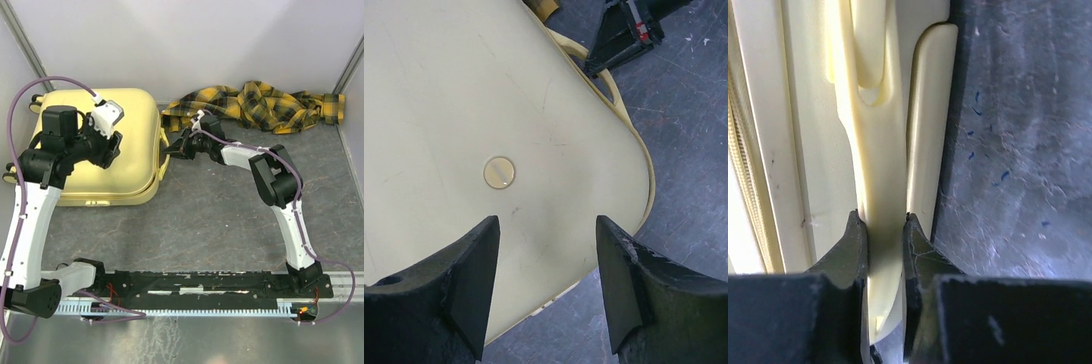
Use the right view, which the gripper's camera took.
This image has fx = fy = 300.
Question: The handle seen at [876, 136] or the spot at pixel [905, 78], which one's closer?
Answer: The handle seen at [876, 136]

Question: Please tell me the depth of the spot at pixel [1006, 25] as seen from the camera. No need to be exact. Spell it out.
Answer: One hundred thirty-nine millimetres

Question: How far do you reckon the spot at pixel [801, 231] is from the handle seen at [876, 136]? No need to be exact. Spell it out.
Answer: Sixty-eight millimetres

Question: Estimate depth: the spot at pixel [872, 176]. No need to be exact. Spell it out.
Answer: One hundred twenty millimetres

Question: Tell me which of the spot at pixel [801, 231] and the spot at pixel [891, 218] is more distant from the lens.
Answer: The spot at pixel [801, 231]

Question: Tell me the distance from the viewpoint to the spot at pixel [1071, 217]. No need to be exact. Spell it out.
Answer: One hundred thirty millimetres

Question: What's the depth to the spot at pixel [830, 182]? No need to be exact. Spell it out.
Answer: One hundred forty-five millimetres

